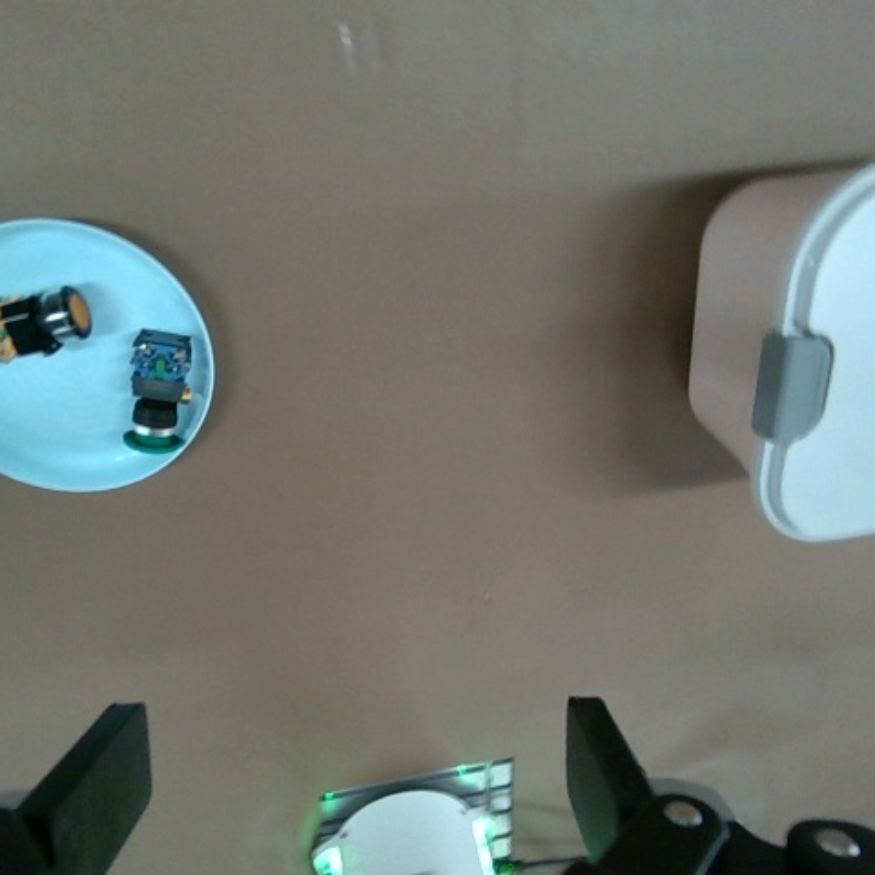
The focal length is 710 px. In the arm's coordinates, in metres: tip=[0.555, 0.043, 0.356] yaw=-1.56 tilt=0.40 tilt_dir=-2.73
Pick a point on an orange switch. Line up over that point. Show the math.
Orange switch: pixel (28, 327)
Spot straight below the gripper: (304, 307)
Gap right in the picture: about -0.170 m
Gap up in the picture: about 0.005 m (measured parallel to the ground, though from here the point appears below the landing spot)
Picture right, in the arm's axes = (cos(yaw), sin(yaw)) = (cos(-1.56), sin(-1.56)) = (0.011, -1.000)
Picture up, in the arm's axes = (-sin(yaw), cos(yaw)) = (1.000, 0.011)
Move = gap right * picture right + gap up * picture up = -0.170 * (0.011, -1.000) + 0.005 * (1.000, 0.011) = (0.003, 0.170) m
Goal = tip + move = (0.555, 0.043) + (0.003, 0.170) = (0.558, 0.213) m
Length of the move = sqrt(0.003^2 + 0.170^2) = 0.170 m
Lined up before the move (within 0.02 m)? 0.170 >= 0.02, so no
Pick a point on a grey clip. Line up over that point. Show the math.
Grey clip: pixel (795, 387)
Spot straight below the gripper: (304, 307)
Gap right in the picture: about 0.265 m
Gap up in the picture: about -0.019 m
Picture right, in the arm's axes = (cos(yaw), sin(yaw)) = (cos(-1.56), sin(-1.56)) = (0.011, -1.000)
Picture up, in the arm's axes = (-sin(yaw), cos(yaw)) = (1.000, 0.011)
Move = gap right * picture right + gap up * picture up = 0.265 * (0.011, -1.000) + (-0.019) * (1.000, 0.011) = (-0.016, -0.265) m
Goal = tip + move = (0.555, 0.043) + (-0.016, -0.265) = (0.539, -0.222) m
Length of the move = sqrt((-0.016)^2 + (-0.265)^2) = 0.265 m
Lined up before the move (within 0.02 m)? 0.265 >= 0.02, so no
